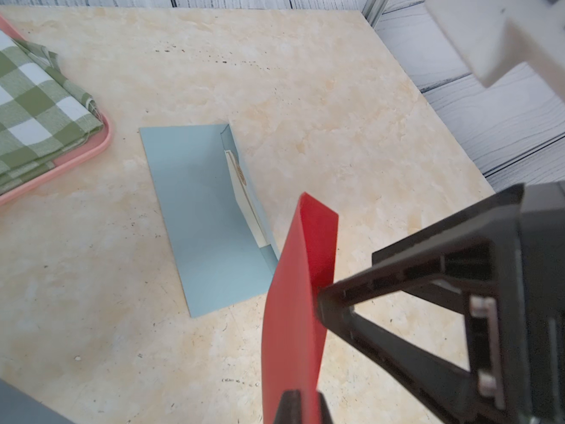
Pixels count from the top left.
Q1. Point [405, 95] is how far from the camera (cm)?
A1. That's 59.6 centimeters.

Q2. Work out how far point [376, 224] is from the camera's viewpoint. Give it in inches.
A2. It's 16.0 inches away.

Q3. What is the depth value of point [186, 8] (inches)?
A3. Maybe 18.8 inches.

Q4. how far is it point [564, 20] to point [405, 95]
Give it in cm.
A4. About 58.6 centimeters.

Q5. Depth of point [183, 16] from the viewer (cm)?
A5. The camera is 46.7 centimeters from point [183, 16].

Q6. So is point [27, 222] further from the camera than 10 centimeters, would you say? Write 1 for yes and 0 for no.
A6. 1

